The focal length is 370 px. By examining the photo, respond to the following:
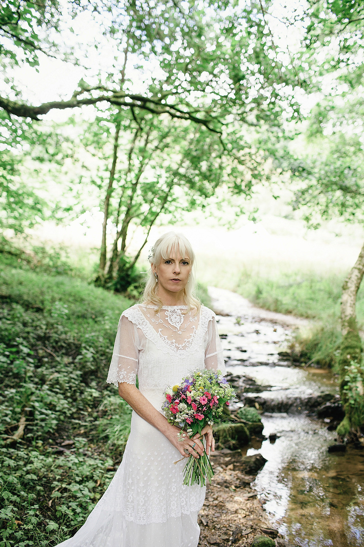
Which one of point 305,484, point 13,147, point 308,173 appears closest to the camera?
point 305,484

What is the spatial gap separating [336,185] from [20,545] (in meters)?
9.41

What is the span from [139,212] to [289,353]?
6912mm

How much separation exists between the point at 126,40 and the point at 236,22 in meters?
2.33

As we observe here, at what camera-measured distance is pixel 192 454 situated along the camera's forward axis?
2.35 meters

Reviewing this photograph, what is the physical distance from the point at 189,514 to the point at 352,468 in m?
3.99

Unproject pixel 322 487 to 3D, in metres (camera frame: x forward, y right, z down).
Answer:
(4.98, 1.91, 2.90)

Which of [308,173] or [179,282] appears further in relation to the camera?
[308,173]

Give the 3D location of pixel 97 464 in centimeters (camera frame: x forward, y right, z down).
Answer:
(437, -101, 228)

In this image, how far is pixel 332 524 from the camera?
418 centimetres

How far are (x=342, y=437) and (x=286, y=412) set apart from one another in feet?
5.01

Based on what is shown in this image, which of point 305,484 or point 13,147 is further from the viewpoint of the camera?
point 13,147

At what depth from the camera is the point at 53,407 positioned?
210 inches

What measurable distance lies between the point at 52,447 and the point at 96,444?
58cm

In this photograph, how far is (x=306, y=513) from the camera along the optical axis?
4383 millimetres

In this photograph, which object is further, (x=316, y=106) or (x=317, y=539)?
(x=316, y=106)

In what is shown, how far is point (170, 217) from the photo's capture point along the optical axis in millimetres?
13156

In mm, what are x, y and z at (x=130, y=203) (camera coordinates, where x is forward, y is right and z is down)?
(12336, -1732, -2345)

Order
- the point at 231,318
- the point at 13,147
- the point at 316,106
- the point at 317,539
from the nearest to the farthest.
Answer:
the point at 317,539 → the point at 13,147 → the point at 316,106 → the point at 231,318

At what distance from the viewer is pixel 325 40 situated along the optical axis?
21.3 ft

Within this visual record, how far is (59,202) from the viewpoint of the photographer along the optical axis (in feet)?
35.2

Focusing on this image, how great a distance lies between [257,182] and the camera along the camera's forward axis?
927 cm

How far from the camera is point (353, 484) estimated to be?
16.5 feet
